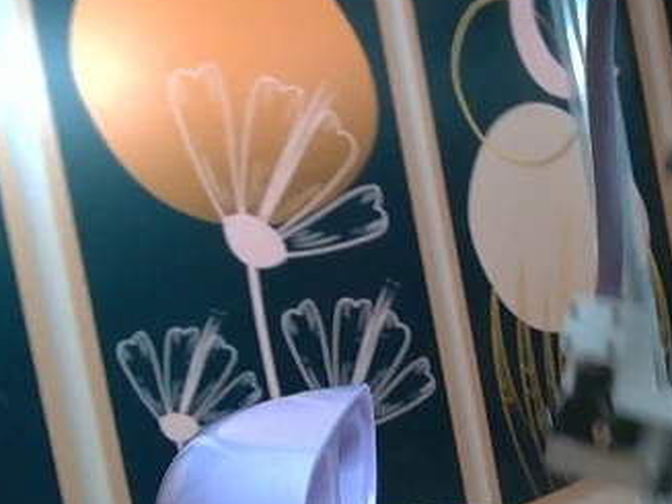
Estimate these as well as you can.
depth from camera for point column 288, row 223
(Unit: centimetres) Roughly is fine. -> 70 centimetres, roughly.
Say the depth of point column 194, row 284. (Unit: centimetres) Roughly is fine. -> Approximately 65 centimetres.
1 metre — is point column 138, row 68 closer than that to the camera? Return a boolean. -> true
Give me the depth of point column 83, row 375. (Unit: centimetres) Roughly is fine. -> About 59 centimetres from the camera.
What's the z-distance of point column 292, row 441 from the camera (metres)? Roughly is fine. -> Approximately 0.07 metres.
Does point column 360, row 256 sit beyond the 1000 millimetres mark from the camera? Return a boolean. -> false
